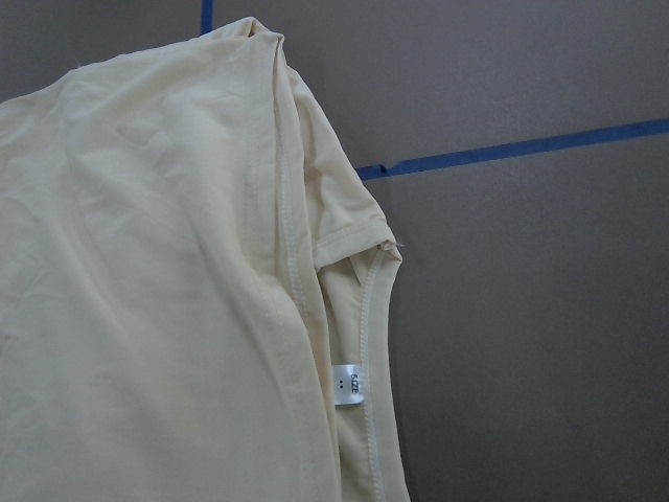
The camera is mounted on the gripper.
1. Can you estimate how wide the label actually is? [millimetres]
roughly 15 mm
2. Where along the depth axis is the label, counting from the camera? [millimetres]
Its depth is about 264 mm.
